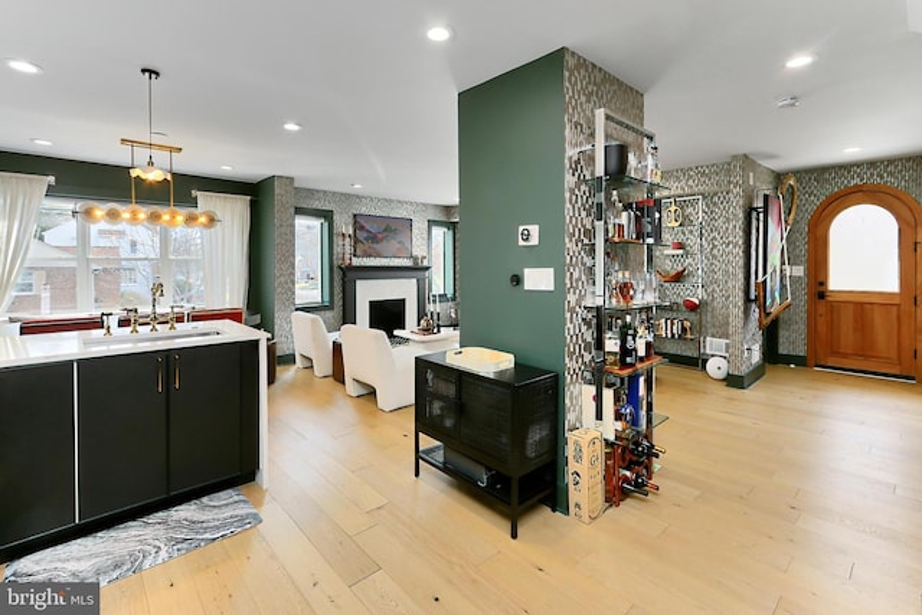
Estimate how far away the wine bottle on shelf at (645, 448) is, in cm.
280.1
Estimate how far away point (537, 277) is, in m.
2.697
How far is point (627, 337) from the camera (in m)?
2.738
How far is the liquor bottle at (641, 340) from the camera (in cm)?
289.2
